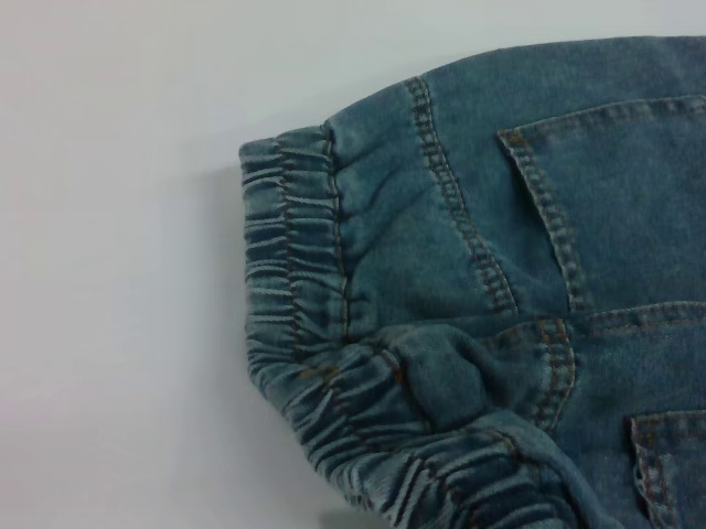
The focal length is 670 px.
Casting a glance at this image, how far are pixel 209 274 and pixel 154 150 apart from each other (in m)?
0.075

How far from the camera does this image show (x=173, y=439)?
0.865 feet

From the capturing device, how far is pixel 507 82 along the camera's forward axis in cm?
33.9

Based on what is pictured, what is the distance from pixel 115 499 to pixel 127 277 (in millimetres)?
94

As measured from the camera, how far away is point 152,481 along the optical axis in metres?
0.256

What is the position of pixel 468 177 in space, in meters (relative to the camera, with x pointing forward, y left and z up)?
(0.319, -0.058, 0.043)

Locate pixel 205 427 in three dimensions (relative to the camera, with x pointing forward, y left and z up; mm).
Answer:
(266, 55, -63)

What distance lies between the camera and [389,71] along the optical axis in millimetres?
356

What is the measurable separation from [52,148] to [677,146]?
0.305 metres

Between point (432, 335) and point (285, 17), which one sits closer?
point (432, 335)

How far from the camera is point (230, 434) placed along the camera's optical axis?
0.870 feet

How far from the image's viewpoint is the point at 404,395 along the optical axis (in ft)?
0.824

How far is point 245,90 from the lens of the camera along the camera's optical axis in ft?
1.141

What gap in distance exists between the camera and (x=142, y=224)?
0.310 metres

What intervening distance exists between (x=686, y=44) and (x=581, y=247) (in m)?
0.145

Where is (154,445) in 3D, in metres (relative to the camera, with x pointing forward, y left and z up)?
(0.262, 0.074, -0.069)

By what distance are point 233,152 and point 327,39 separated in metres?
0.089

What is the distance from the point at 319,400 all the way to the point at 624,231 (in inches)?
6.44

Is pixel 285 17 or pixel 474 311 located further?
pixel 285 17

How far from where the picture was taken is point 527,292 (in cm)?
28.6

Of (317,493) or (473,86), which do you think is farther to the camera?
(473,86)
